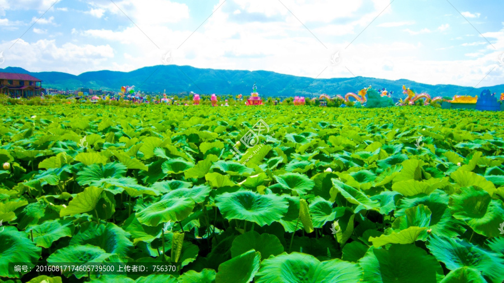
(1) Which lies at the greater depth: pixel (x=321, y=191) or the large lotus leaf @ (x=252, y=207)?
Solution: pixel (x=321, y=191)
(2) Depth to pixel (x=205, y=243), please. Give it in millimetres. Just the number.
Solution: 2731
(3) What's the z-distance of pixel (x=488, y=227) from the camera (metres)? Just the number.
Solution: 2.091
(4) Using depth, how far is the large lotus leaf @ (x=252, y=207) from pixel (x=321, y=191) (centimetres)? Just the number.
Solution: 87.8
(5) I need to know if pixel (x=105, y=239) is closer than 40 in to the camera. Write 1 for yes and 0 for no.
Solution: 0
